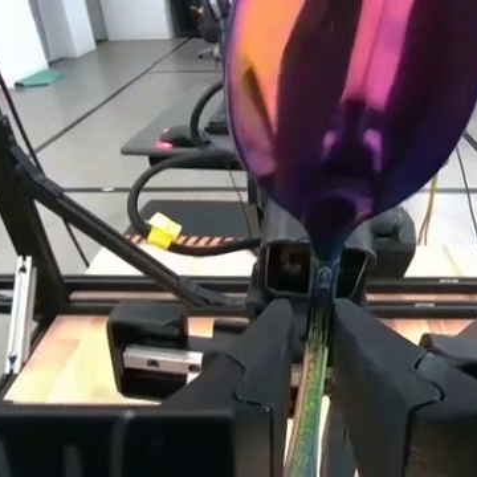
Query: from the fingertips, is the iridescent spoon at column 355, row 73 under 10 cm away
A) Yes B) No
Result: A) Yes
